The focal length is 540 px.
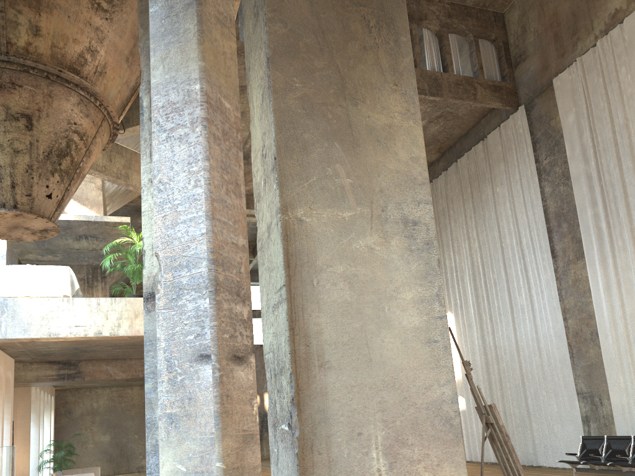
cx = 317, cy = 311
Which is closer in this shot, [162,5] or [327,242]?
[162,5]

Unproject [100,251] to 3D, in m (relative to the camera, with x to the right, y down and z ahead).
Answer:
(-5.44, -1.52, 13.68)

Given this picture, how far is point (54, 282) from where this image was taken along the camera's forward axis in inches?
403

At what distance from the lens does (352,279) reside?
11.1 feet

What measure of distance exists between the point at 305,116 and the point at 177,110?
1.20 metres

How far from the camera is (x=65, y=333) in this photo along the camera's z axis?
9517 millimetres

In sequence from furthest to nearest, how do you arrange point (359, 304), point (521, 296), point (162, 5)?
point (521, 296)
point (359, 304)
point (162, 5)

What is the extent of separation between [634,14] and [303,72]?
1000 centimetres

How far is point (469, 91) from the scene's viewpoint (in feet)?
43.4

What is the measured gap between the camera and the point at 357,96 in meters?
3.71

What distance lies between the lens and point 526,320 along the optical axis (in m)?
13.3

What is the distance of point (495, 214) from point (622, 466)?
714 centimetres

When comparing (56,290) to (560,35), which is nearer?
(56,290)

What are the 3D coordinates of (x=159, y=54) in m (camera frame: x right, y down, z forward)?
(-0.77, -1.25, 2.65)

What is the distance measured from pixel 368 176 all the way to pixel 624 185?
918 centimetres

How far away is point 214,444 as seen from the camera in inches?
86.1

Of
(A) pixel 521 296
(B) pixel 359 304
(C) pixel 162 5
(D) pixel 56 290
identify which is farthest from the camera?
(A) pixel 521 296

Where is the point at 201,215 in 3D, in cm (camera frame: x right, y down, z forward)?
(-51, -42, 239)

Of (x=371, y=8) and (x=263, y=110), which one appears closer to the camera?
(x=263, y=110)

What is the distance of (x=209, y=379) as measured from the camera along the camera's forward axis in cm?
224

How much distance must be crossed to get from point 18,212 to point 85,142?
3.32 ft

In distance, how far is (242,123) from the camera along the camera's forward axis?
565 inches

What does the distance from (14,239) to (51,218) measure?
0.62 meters
